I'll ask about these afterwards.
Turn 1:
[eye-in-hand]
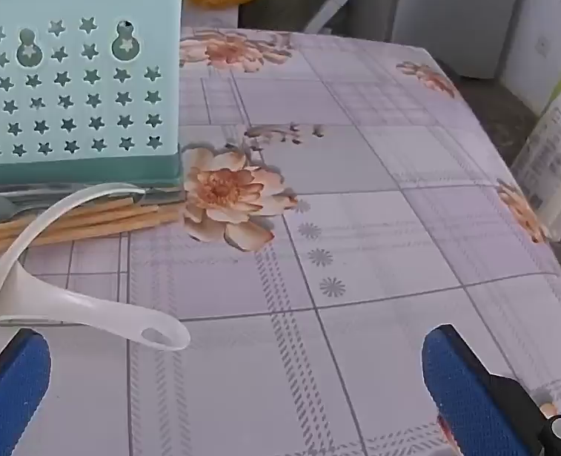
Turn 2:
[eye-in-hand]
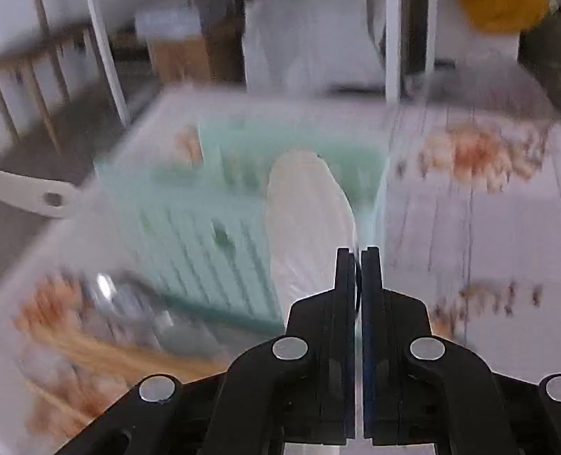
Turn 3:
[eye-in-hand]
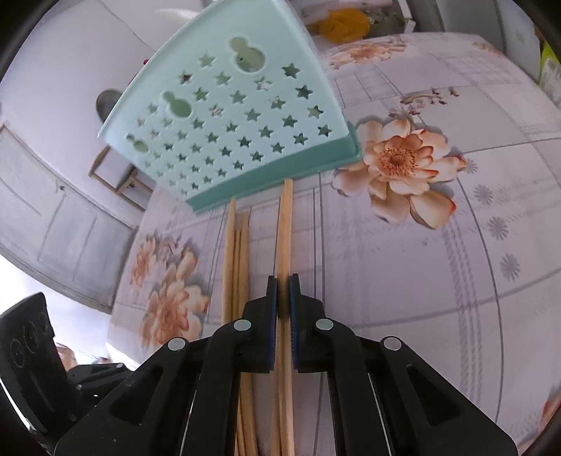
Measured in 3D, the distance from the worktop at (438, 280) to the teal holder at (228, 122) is 16.0 cm.
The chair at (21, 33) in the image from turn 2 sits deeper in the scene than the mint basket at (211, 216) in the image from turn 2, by 130.1 cm.
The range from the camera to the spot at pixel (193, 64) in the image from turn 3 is 8.9 cm.
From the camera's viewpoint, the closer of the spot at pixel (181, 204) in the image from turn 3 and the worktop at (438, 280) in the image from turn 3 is the worktop at (438, 280) in the image from turn 3.
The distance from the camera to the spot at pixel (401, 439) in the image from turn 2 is 7.1 cm.
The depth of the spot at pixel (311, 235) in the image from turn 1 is 29.0 cm.
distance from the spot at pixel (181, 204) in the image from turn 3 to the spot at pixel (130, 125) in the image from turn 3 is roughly 15.3 cm
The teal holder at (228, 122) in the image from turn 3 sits 13.1 cm from the camera.
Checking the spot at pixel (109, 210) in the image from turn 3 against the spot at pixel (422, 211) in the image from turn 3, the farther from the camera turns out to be the spot at pixel (109, 210) in the image from turn 3.
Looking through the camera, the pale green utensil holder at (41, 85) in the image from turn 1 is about 23.9 cm away.
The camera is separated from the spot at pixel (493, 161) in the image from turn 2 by 43.7 cm.
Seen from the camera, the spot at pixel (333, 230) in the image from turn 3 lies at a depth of 13.6 cm.
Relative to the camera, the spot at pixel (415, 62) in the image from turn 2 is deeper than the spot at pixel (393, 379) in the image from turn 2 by 152.3 cm.
